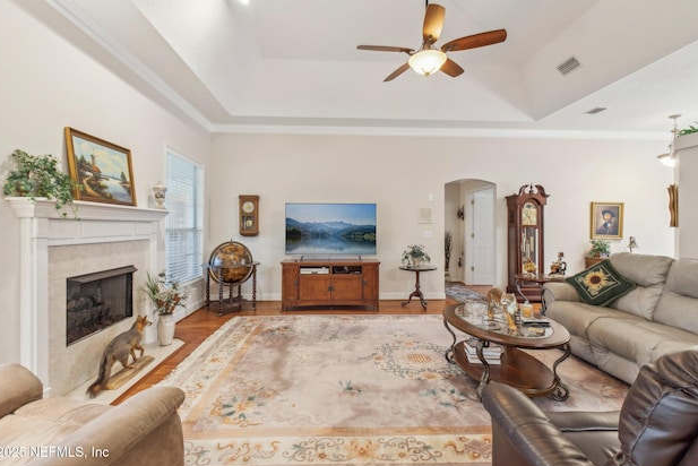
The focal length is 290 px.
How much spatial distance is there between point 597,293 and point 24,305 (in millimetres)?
4780

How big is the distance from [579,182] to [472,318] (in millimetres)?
4465

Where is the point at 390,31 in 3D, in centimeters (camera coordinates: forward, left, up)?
(357, -52, 251)

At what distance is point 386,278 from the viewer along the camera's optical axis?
5.04m

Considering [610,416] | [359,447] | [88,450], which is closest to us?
[88,450]

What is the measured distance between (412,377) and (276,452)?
1248 millimetres

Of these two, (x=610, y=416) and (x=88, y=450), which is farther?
(x=610, y=416)

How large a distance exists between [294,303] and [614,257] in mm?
3999

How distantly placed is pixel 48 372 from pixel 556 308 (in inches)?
173

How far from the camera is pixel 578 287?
10.3ft

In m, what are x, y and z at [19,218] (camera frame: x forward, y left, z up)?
(1.83, 2.13, 0.09)

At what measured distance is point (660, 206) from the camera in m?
5.22

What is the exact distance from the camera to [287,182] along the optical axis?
4937 millimetres

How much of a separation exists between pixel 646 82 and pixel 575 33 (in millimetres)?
999

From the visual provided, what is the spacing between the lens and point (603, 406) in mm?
2079

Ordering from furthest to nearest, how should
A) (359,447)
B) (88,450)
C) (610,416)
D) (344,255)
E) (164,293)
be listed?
1. (344,255)
2. (164,293)
3. (359,447)
4. (610,416)
5. (88,450)

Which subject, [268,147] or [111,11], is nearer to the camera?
[111,11]

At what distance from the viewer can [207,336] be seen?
10.9 feet

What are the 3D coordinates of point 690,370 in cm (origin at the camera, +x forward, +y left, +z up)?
(66, -77, -31)

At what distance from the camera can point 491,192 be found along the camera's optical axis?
6220mm

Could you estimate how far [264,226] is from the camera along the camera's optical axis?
4.93 metres

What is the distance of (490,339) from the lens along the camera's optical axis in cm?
202
